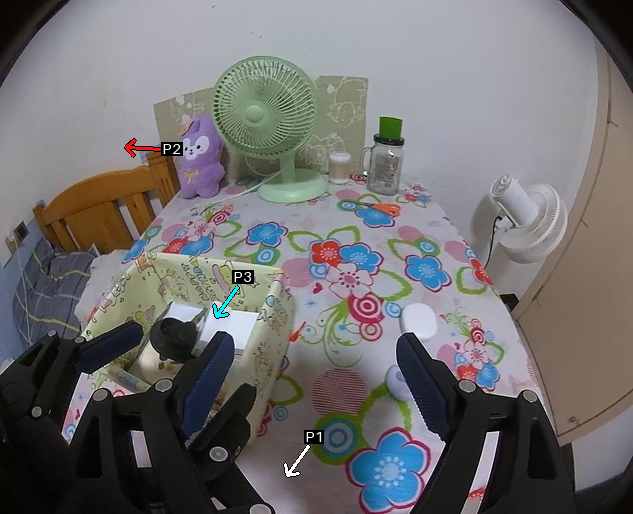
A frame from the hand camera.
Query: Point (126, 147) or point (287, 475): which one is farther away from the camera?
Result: point (126, 147)
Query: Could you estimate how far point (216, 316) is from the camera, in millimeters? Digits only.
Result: 248
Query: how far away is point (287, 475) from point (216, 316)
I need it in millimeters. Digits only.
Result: 182
